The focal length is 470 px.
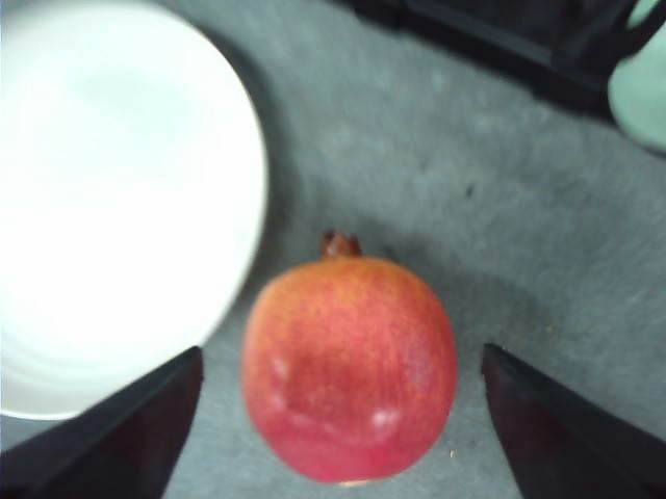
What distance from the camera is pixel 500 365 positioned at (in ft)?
0.369

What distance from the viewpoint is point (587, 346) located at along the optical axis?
0.632 feet

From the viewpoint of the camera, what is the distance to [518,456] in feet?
0.344

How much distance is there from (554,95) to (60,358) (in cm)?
25.9

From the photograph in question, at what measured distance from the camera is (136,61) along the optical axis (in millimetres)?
244

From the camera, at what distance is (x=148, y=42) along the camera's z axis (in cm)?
23.6

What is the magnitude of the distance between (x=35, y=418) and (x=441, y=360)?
18.0cm

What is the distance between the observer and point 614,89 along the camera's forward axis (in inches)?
6.78

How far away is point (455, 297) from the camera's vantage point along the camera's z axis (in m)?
0.205

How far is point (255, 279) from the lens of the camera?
22.5cm

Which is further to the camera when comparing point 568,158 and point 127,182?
point 127,182

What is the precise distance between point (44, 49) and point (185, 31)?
8.7 cm

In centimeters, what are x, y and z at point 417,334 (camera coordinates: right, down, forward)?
(2.4, 2.7, 14.7)

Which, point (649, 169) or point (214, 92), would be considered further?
point (214, 92)

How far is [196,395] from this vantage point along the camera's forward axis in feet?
0.388

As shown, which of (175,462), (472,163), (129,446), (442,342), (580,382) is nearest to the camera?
(129,446)

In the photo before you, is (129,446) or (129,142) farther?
(129,142)

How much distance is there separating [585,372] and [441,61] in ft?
0.495

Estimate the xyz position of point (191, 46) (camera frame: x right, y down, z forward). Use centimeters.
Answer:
(-7.1, -9.6, 22.4)

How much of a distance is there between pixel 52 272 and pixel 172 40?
0.132 metres

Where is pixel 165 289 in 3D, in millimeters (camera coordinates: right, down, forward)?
(-86, 20, 230)

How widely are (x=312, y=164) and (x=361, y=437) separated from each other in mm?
133

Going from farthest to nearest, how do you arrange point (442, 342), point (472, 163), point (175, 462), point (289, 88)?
1. point (289, 88)
2. point (472, 163)
3. point (442, 342)
4. point (175, 462)
